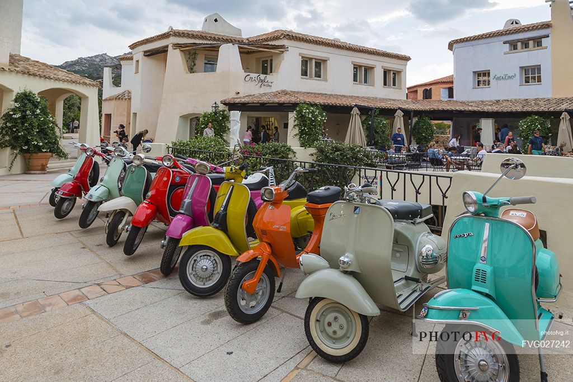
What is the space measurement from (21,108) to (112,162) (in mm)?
9135

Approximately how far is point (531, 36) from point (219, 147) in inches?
902

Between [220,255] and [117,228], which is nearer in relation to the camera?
[220,255]

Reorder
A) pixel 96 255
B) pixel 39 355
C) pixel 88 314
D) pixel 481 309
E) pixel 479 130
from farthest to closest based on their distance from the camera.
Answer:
1. pixel 479 130
2. pixel 96 255
3. pixel 88 314
4. pixel 39 355
5. pixel 481 309

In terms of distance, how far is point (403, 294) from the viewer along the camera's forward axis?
2.99 metres

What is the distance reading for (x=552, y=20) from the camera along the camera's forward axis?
22.5m

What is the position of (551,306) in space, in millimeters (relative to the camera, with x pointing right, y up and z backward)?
(2445, -1069, -3430)

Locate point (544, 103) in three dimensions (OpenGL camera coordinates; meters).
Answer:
(14.56, 4.96, -21.00)

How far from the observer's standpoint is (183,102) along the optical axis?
19.8 m

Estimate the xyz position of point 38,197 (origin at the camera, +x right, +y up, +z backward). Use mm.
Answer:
(-5749, -156, -8609)

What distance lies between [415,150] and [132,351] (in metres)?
16.4

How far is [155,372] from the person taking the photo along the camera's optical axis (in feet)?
8.18

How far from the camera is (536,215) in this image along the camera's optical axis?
3746 mm

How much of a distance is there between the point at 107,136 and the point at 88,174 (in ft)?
77.3

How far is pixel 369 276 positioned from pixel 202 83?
60.5 ft

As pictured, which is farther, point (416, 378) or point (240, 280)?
point (240, 280)

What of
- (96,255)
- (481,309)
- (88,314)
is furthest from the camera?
(96,255)

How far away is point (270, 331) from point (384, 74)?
928 inches

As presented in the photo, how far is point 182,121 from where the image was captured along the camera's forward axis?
20.2 meters

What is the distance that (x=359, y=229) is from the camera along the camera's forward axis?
2.78 m

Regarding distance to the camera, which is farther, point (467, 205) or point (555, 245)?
point (555, 245)

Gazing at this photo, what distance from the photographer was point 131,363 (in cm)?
260

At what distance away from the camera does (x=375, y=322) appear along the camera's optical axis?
126 inches
